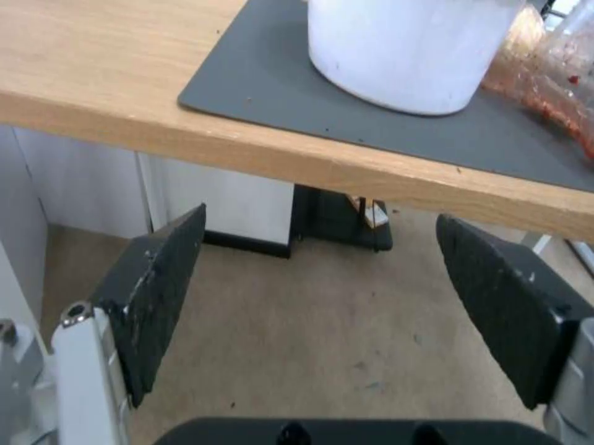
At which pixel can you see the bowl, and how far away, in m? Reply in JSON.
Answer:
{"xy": [401, 55], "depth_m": 0.252}

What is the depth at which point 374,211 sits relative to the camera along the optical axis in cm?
136.8

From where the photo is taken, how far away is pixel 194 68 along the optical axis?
0.935ft

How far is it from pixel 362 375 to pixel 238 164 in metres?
0.860

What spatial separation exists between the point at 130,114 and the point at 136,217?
0.982 m

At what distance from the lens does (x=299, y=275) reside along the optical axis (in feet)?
3.823

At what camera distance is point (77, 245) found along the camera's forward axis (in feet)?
3.570

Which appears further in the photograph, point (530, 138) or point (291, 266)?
point (291, 266)

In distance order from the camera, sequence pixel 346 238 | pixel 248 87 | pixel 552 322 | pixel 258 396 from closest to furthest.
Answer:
1. pixel 552 322
2. pixel 248 87
3. pixel 258 396
4. pixel 346 238

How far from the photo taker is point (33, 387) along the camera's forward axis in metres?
0.070

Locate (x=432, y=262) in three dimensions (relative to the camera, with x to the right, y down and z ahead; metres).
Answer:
(0.586, 0.122, 1.307)

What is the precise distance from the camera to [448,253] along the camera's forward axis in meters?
0.113

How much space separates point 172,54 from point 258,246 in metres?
0.918

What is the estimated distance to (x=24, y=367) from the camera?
70 mm

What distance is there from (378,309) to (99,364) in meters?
1.125

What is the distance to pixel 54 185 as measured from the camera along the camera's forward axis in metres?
1.034

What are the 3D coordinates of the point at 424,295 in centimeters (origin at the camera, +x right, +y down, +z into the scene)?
(50.3, 20.8, 118.6)
